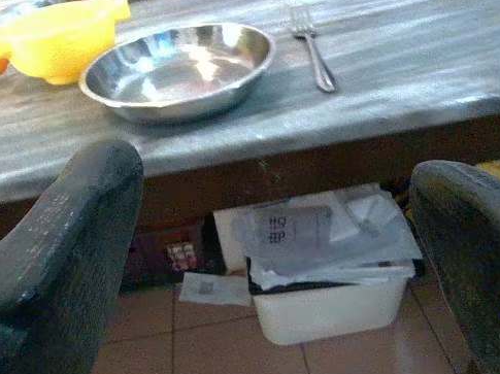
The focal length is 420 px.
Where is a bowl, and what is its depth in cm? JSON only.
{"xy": [182, 74], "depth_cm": 37.4}
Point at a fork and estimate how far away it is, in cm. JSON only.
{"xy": [302, 28], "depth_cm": 44.3}
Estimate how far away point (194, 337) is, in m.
0.921
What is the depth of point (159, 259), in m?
1.002
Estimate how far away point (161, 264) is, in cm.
101.0
